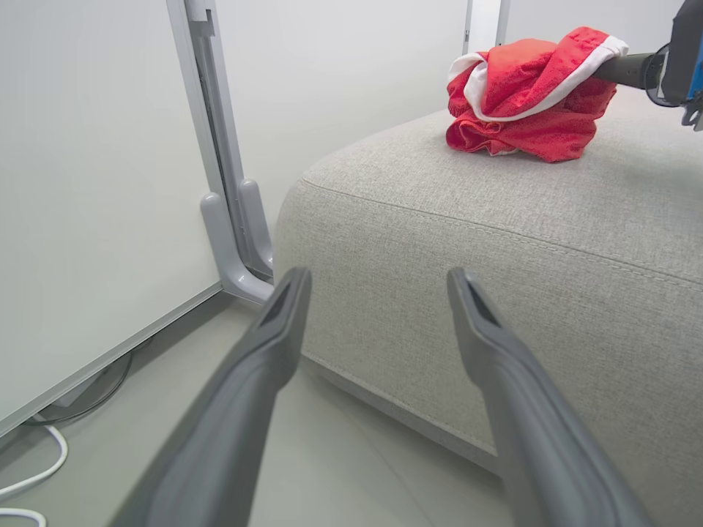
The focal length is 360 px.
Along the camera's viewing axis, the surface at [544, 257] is 24.7 centimetres out.
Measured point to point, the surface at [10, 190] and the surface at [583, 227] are 56.5 centimetres apart.
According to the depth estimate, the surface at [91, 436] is 52.3 centimetres from the camera.
